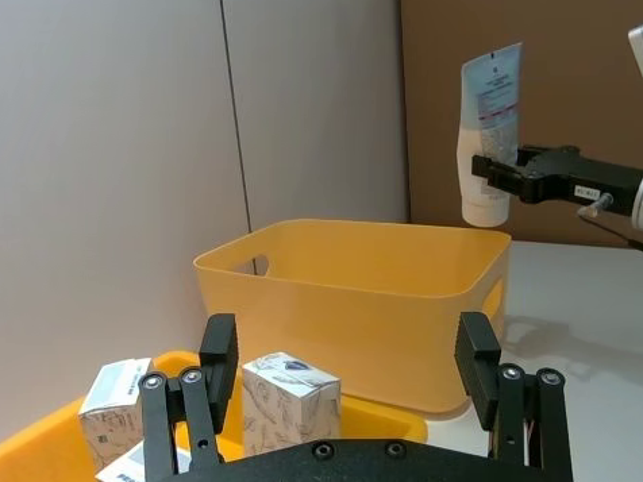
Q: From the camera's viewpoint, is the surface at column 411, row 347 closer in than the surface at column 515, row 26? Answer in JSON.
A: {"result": true}
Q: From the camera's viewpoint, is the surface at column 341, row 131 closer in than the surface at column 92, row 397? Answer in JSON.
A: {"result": false}
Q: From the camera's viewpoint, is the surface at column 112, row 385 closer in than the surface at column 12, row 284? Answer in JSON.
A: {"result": true}
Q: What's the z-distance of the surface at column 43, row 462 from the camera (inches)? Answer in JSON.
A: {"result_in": 14.5}
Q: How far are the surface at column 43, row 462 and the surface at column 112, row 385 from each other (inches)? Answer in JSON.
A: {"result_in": 3.2}
